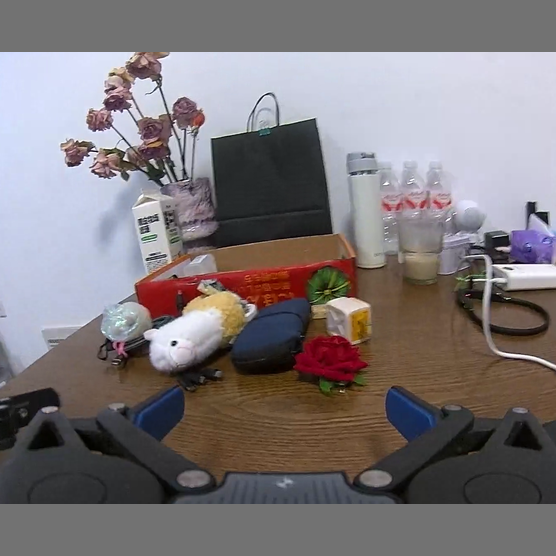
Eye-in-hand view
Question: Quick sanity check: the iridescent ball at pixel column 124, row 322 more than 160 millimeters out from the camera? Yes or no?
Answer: Yes

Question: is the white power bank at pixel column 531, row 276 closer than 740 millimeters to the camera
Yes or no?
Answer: Yes

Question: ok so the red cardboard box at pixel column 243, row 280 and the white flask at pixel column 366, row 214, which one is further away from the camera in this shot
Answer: The white flask

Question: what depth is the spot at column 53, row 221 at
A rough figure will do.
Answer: 914 millimeters

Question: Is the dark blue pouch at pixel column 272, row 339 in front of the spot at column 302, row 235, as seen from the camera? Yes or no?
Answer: Yes

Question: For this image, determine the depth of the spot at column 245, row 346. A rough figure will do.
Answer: 286 millimeters

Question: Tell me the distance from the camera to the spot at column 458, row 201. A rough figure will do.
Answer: 666 millimeters

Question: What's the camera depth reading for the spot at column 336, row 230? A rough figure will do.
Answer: 757 millimeters

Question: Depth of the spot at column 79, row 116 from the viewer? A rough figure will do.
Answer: 791 millimeters

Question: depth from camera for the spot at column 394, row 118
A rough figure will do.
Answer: 653 millimeters

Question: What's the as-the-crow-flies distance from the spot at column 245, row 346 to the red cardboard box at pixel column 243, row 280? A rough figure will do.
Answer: 141 millimeters

